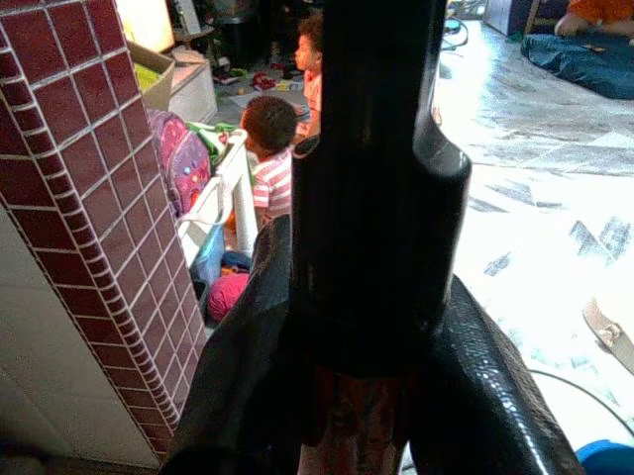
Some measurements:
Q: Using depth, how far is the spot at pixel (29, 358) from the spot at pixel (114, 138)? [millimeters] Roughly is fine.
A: about 332 mm
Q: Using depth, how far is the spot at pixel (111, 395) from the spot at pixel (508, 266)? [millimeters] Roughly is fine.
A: about 1025 mm
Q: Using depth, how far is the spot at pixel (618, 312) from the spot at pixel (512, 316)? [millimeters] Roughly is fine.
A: about 236 mm
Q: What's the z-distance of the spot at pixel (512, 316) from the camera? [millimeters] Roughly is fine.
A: about 1012 mm
